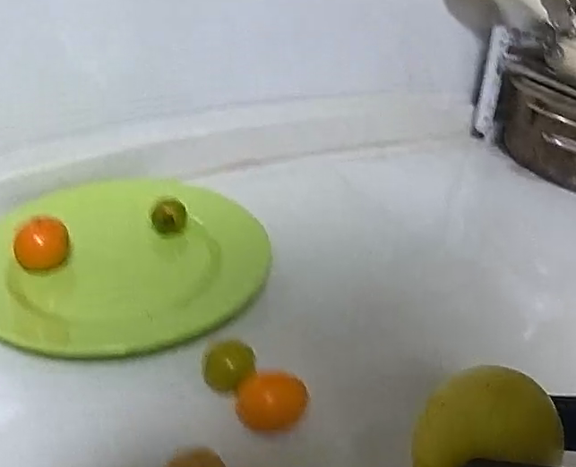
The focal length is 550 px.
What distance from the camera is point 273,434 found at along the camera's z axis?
269mm

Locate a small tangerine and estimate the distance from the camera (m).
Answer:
[41,244], 0.355 m

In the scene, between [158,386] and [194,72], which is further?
[194,72]

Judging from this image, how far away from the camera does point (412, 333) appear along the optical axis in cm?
35.7

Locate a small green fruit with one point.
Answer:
(167,216)

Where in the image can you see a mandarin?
[271,399]

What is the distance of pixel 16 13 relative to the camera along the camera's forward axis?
380mm

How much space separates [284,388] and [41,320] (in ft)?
0.525

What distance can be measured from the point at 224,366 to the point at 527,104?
1.817 ft

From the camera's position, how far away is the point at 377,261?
0.428 m

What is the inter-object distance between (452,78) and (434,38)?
7.4 cm

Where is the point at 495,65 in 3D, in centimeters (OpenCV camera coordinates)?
(27.9, -23.7, 68.5)

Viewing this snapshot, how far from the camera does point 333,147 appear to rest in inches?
24.52

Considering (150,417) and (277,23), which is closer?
(150,417)

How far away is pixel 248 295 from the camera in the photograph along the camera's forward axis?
1.117 ft

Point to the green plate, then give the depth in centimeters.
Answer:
(124, 309), 34.0 centimeters

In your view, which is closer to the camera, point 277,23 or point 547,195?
point 277,23

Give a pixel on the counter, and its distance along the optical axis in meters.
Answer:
(400, 260), 0.434 meters

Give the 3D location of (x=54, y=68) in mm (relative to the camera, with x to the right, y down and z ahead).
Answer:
(-187, -148, 421)

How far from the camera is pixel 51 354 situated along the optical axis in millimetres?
303

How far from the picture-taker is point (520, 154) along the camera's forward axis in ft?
2.244

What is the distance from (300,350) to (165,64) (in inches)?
11.70
